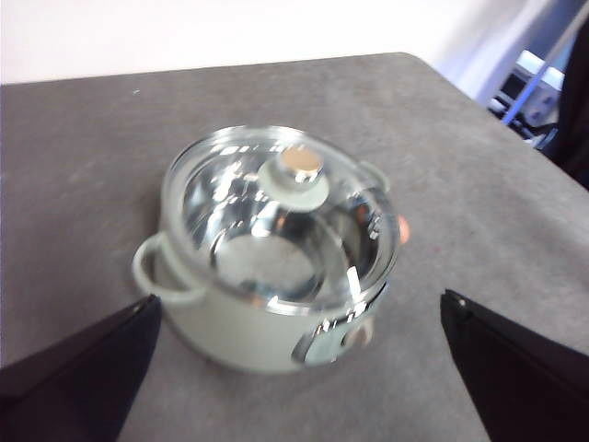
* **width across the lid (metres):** 0.233
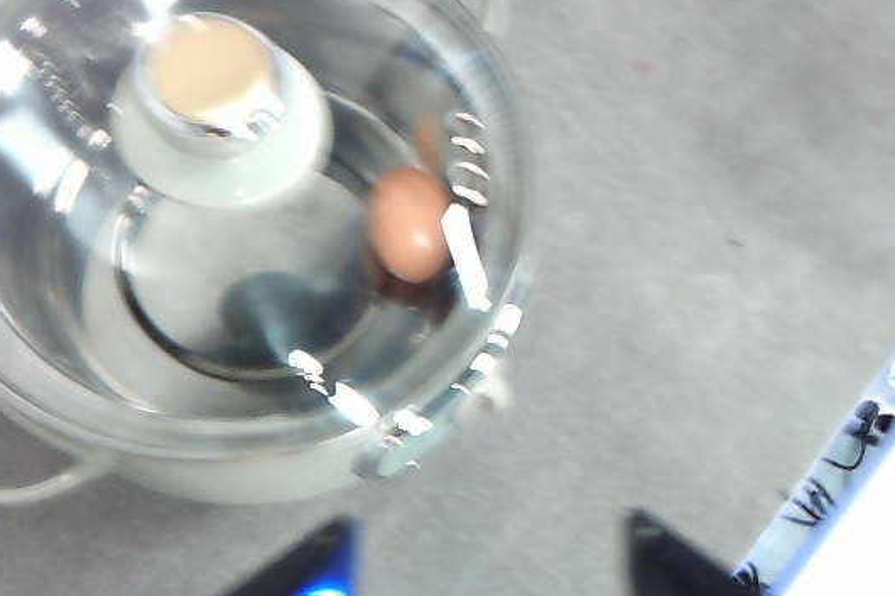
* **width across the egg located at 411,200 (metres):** 0.038
